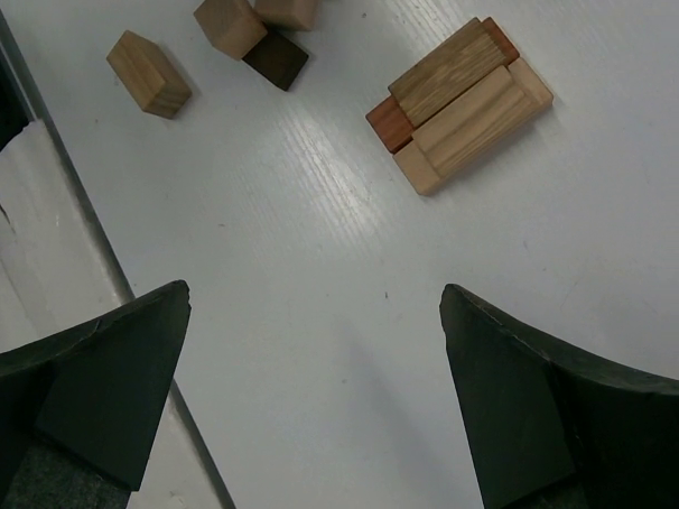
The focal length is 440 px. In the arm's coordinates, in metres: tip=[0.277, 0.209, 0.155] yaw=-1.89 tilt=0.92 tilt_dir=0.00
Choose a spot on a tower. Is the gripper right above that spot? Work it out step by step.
Tower: at (461, 103)
Where the gripper would land: (410, 262)
Error right in the picture ≈ 0.035 m
Error up in the picture ≈ 0.089 m
Picture right, in the arm's axes = (cos(yaw), sin(yaw)) = (cos(-1.89), sin(-1.89)) = (-0.314, -0.949)
Picture up, in the arm's axes = (-sin(yaw), cos(yaw)) = (0.949, -0.314)
Move = error right × picture right + error up × picture up = 0.035 × (-0.314, -0.949) + 0.089 × (0.949, -0.314) = (0.073, -0.061) m
Goal = tip + move = (0.277, 0.209) + (0.073, -0.061) = (0.350, 0.148) m
Distance to move = √(0.073² + (-0.061)²) = 0.095 m
Lined up (within 0.02 m)? 0.095 ≥ 0.02, so no
